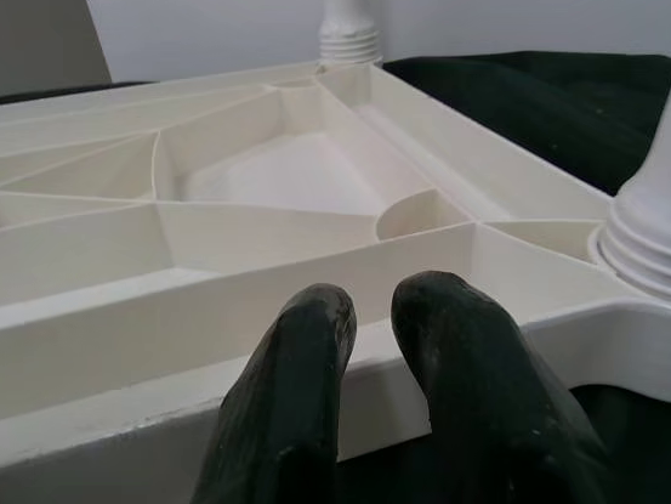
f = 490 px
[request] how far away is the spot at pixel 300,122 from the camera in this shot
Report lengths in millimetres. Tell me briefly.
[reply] The depth of the spot at pixel 300,122 is 330 mm.
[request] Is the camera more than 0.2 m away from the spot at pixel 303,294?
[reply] no
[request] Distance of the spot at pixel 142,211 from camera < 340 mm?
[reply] yes
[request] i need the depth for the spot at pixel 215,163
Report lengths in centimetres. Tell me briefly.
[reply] The z-distance from the camera to the spot at pixel 215,163 is 29.1 cm.
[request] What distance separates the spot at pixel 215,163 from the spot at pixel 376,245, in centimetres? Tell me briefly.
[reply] distance from the spot at pixel 215,163 to the spot at pixel 376,245 is roughly 17.0 cm
